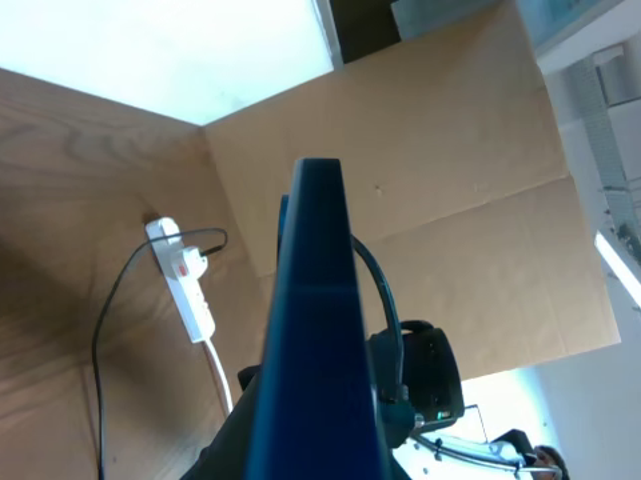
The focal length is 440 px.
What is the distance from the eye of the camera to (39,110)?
515 mm

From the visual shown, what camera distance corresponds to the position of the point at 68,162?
1.770 feet

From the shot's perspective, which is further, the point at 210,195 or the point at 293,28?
the point at 210,195

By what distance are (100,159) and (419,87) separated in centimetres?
69.3

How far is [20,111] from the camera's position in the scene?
1.590ft

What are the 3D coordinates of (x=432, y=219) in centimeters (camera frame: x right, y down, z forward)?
(26.1, -4.9, 103.1)

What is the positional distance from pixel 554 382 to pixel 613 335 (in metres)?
3.155

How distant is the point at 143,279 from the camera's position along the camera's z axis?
2.028 ft

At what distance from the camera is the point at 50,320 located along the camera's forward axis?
43.1 cm

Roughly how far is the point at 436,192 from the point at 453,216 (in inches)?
2.74

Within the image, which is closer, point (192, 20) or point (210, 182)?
point (192, 20)

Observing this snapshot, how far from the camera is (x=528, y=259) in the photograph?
101.7cm

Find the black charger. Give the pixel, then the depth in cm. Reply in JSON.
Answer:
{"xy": [96, 350], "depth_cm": 48.0}

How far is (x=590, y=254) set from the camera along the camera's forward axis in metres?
0.993

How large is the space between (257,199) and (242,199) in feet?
0.127

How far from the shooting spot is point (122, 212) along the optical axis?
62.0 centimetres

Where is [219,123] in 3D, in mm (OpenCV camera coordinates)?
(-250, -289, 1064)
